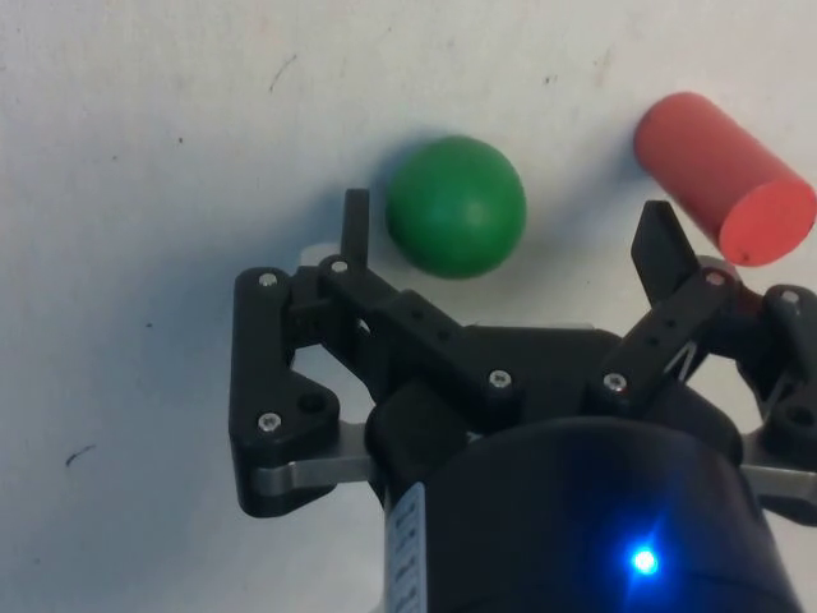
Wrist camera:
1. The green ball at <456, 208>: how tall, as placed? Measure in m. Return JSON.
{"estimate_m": 0.040}
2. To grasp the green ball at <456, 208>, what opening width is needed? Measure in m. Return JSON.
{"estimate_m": 0.041}
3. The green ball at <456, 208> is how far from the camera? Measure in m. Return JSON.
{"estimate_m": 0.223}
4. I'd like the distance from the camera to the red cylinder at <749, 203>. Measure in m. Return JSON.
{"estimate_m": 0.212}
